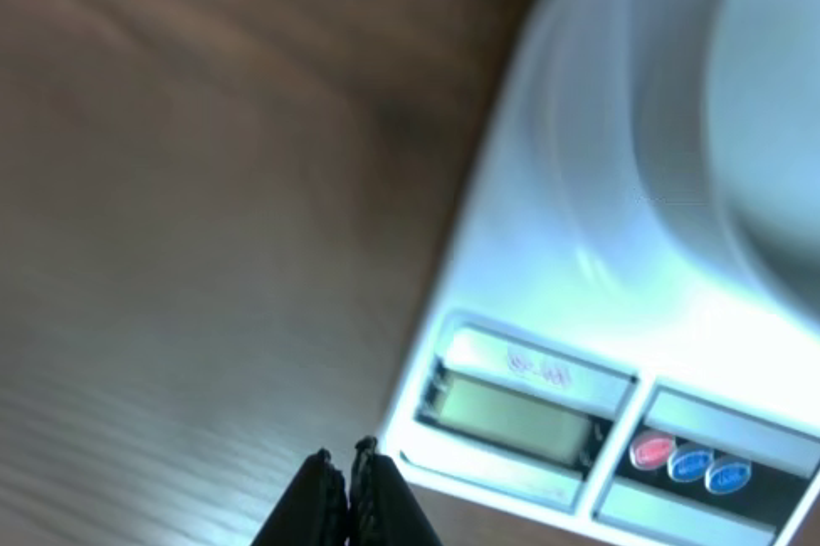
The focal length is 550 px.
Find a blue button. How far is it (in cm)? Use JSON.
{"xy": [691, 461], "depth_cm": 18.7}
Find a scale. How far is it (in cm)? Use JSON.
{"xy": [627, 405], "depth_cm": 18.3}
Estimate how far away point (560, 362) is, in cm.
18.0
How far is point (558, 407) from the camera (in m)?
0.183
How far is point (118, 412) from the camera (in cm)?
19.8
